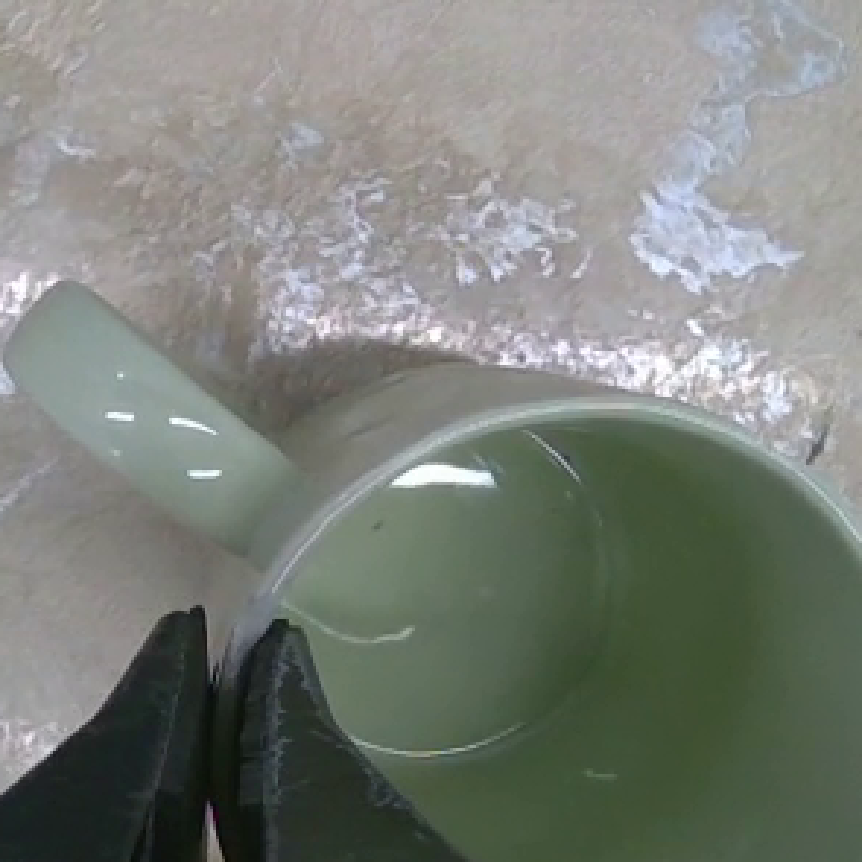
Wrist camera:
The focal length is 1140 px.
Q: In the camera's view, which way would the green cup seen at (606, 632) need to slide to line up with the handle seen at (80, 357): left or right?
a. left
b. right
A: a. left
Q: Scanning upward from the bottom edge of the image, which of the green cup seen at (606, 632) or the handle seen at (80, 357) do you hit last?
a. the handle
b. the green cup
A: a. the handle
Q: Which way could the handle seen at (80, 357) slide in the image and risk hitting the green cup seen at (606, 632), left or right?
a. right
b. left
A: a. right
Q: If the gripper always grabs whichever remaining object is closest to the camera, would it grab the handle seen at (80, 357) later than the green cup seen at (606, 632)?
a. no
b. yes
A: a. no
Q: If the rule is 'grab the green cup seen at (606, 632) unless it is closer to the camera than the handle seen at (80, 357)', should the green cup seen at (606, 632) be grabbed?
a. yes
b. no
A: a. yes
